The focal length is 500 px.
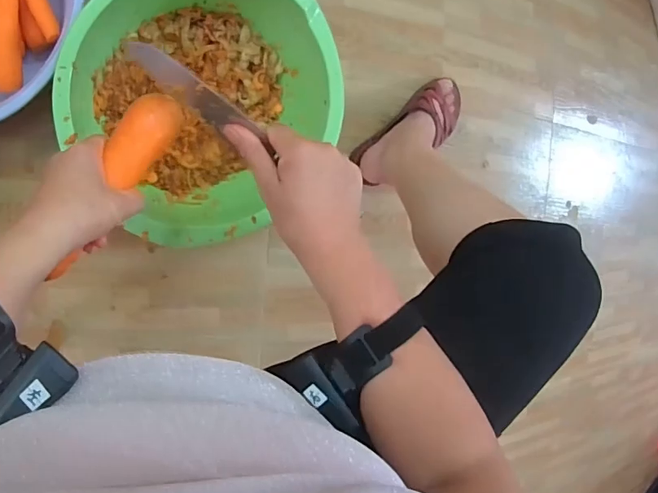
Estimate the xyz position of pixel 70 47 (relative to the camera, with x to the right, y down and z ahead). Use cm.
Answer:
(-27.3, -21.6, 45.8)

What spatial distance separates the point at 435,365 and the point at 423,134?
1.459 feet

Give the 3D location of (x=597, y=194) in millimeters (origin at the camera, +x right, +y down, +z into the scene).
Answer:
(648, -118, 1078)

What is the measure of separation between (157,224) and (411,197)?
309 millimetres

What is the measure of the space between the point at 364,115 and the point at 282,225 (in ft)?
1.512

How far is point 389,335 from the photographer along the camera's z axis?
35.6 cm

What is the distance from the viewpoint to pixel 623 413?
1.401 metres

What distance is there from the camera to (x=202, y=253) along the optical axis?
2.308 ft

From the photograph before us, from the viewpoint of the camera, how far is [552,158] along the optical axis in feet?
3.210

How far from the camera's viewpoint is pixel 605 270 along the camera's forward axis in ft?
3.748

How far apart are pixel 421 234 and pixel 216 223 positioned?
0.783 feet

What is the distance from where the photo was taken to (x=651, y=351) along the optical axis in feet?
4.547

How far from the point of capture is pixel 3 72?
472 millimetres

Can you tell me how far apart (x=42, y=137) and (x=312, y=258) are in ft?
1.429

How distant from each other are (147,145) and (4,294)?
0.547 ft

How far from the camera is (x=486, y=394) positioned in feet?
1.419

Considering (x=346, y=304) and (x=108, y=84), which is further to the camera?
(x=108, y=84)

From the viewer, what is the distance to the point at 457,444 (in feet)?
1.065

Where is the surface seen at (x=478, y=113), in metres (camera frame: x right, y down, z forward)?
(0.277, -0.239, 0.868)
